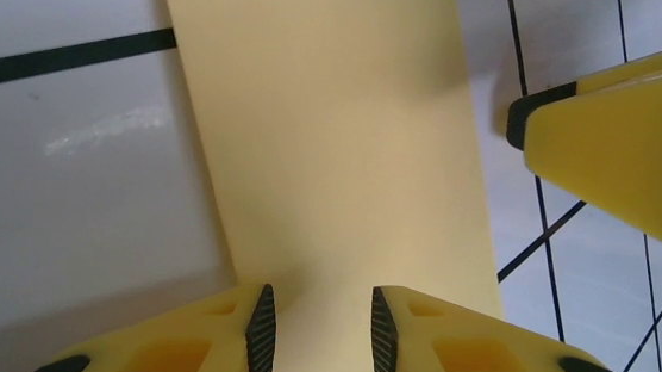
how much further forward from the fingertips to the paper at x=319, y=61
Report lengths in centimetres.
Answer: approx. 4.2 centimetres
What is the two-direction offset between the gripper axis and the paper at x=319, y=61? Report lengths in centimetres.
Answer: 0.1 centimetres to the left, 3.7 centimetres up
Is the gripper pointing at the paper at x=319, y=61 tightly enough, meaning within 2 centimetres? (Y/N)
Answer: N
